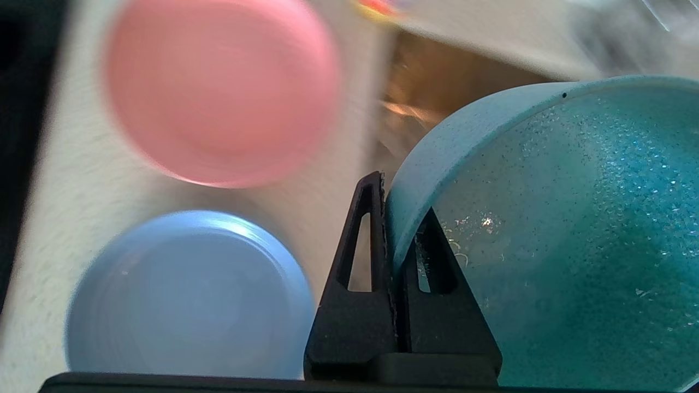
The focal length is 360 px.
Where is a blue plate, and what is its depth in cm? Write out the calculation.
Pixel: (186, 295)
Edges: (75, 288), (313, 297)
Size in pixels = √((313 − 75)² + (297 − 288)²) = 238 px
Actual size ≈ 20.3 cm
Depth = focal length × actual size / size in pixels = 360 × 20.3 / 238 = 30.7 cm
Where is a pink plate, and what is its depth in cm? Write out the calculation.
Pixel: (218, 93)
Edges: (104, 94), (339, 94)
Size in pixels = 339 − 104 = 235 px
Actual size ≈ 21.9 cm
Depth = focal length × actual size / size in pixels = 360 × 21.9 / 235 = 33.5 cm
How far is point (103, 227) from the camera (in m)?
0.320
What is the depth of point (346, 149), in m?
0.370
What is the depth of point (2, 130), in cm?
30.6
